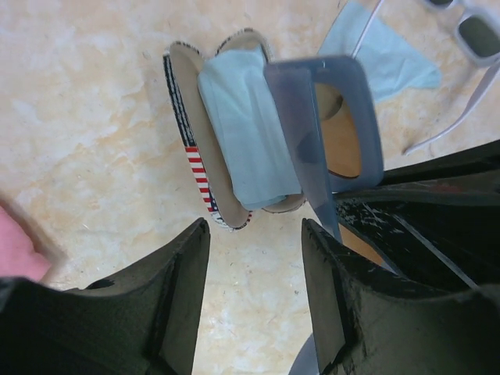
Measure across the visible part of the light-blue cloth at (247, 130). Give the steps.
True span ≈ 13.6 cm
Opposite edges: (225, 51), (268, 205)
Span in pixels = √((268 - 225)² + (205 - 51)²) = 160 px
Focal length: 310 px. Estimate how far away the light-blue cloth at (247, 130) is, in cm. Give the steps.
Distance from the camera = focal length × true span / span in pixels = 310 × 13.6 / 160 = 26.4 cm
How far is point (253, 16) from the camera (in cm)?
29.8
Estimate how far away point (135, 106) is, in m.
0.273
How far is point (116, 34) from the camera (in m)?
0.272
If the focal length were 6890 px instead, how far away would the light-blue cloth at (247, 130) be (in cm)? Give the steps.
Distance from the camera = focal length × true span / span in pixels = 6890 × 13.6 / 160 = 585.6 cm
